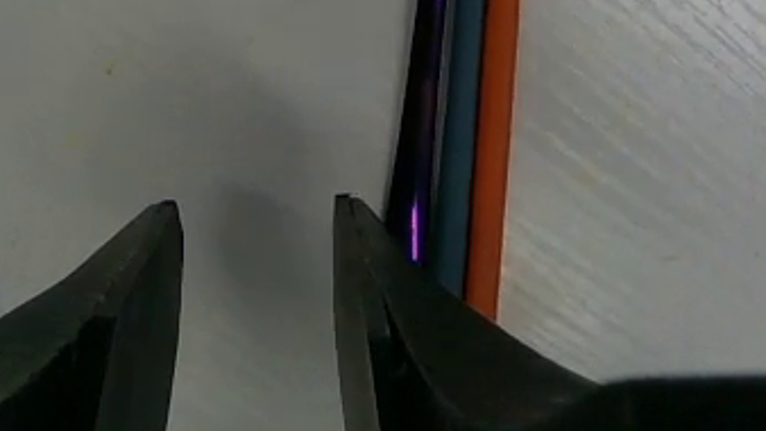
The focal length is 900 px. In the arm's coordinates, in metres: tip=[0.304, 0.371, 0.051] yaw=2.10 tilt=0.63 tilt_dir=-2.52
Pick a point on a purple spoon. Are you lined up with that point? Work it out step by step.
Purple spoon: at (411, 187)
Going straight down, the gripper lands at: (265, 183)
Gap right in the picture ~ 0.027 m
Gap up in the picture ~ 0.000 m
Picture right, in the arm's axes = (cos(yaw), sin(yaw)) = (cos(2.10), sin(2.10)) = (-0.505, 0.863)
Picture up, in the arm's axes = (-sin(yaw), cos(yaw)) = (-0.863, -0.505)
Move = gap right * picture right + gap up * picture up = 0.027 * (-0.505, 0.863) + 0.000 * (-0.863, -0.505) = (-0.014, 0.023) m
Target = tip + move = (0.304, 0.371) + (-0.014, 0.023) = (0.290, 0.394) m
Length of the move = sqrt((-0.014)**2 + 0.023**2) = 0.027 m
Lined up (within 0.02 m)? 0.027 >= 0.02, so no
